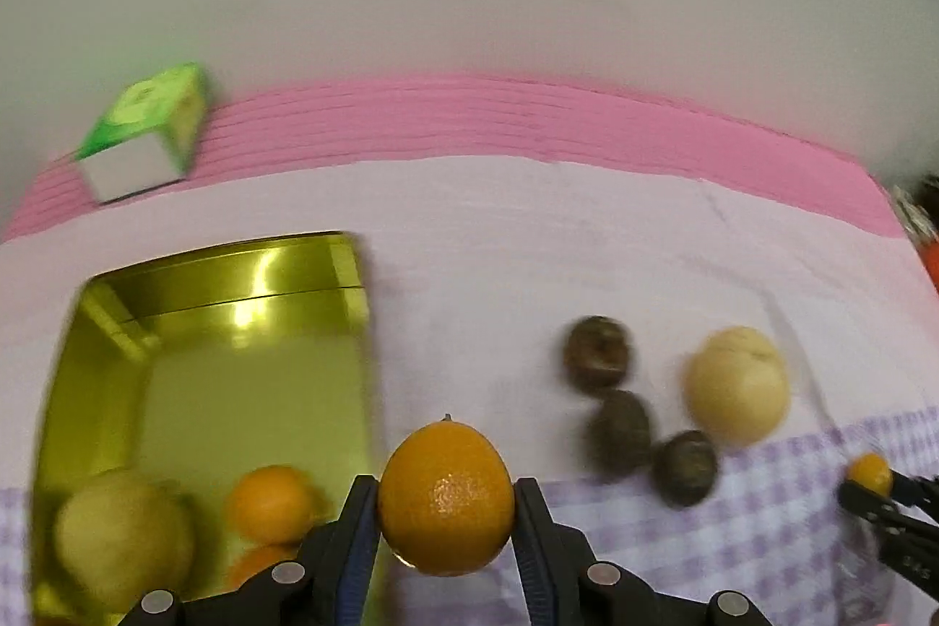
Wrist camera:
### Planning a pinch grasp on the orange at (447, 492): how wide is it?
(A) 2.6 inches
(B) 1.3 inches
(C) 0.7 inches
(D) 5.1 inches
(B) 1.3 inches

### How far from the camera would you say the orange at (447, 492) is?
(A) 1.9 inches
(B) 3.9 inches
(B) 3.9 inches

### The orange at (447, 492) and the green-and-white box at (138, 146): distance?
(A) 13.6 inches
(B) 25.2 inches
(A) 13.6 inches

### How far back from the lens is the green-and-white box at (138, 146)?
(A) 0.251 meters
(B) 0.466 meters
(A) 0.251 meters

